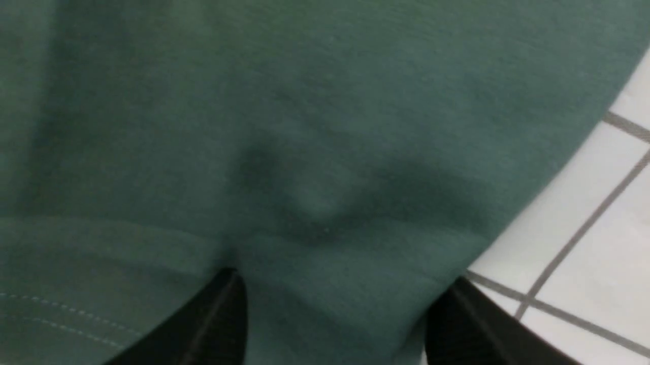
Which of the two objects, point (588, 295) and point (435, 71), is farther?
point (588, 295)

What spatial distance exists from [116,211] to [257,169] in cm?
3.6

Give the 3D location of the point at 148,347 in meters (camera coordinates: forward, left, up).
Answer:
(0.079, 0.031, -0.027)

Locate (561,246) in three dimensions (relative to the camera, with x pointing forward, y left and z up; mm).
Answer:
(117, -59, -15)

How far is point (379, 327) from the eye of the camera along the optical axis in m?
0.105

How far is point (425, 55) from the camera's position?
0.092 m

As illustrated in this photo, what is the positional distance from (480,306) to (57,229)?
0.325 ft

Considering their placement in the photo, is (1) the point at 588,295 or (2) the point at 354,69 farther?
(1) the point at 588,295

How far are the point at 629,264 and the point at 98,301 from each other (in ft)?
0.445

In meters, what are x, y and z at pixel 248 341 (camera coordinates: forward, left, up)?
(0.120, 0.020, -0.040)

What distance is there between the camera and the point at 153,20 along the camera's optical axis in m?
0.095

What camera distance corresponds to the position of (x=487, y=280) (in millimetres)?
121

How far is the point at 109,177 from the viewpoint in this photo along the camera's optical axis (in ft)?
0.347

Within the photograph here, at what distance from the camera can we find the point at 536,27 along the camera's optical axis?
0.091 m

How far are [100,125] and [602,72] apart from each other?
10.7cm

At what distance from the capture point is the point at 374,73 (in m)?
0.093

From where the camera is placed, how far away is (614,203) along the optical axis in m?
0.112

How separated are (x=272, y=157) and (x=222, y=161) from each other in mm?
11

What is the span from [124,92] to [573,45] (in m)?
0.094

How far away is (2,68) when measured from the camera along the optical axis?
0.099m
